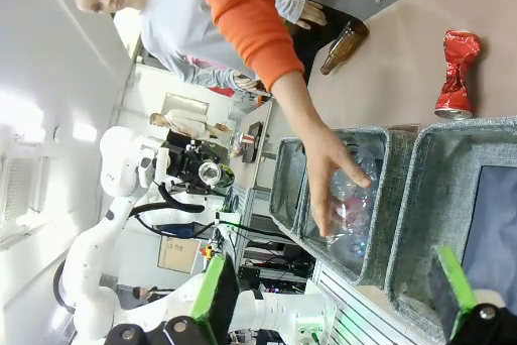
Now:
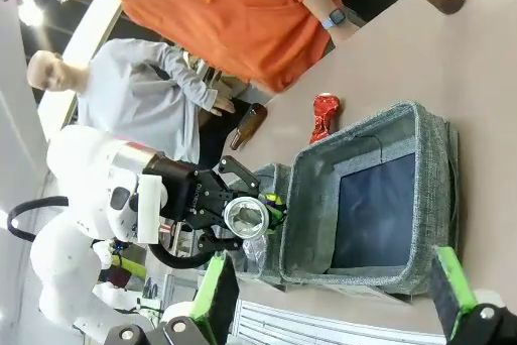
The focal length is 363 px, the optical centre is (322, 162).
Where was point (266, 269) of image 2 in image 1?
[365, 278]
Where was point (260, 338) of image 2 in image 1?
[343, 297]
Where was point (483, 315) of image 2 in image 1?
on the gripper
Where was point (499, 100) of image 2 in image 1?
out of view
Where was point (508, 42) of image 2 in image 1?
out of view
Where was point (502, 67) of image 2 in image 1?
out of view
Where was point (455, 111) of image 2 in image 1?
out of view
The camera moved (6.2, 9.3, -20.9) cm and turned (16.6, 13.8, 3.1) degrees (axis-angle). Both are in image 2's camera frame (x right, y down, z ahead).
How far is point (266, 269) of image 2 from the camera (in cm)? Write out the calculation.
Match in image 1: (365, 278)
Lens distortion: small
Without the rotation = (365, 278) rotated by (-16.6, -13.8, -3.1) degrees = (287, 409)
Shift in y = 409 − 269 = 140 px
Pixels from centre = 409 − 162 = 247 px
Depth = (focal length × move down − pixels from centre × move ahead) ÷ shift = (363 × 9.3 − 247 × (-20.9)) ÷ 140 = (3375.9 − (-5162.3)) ÷ 140 = 8538.2 ÷ 140 = 61.0 cm
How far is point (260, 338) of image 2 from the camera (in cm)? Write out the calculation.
Match in image 1: (343, 297)
Lens distortion: too large to triangulate
Depth ≈ 100.8 cm
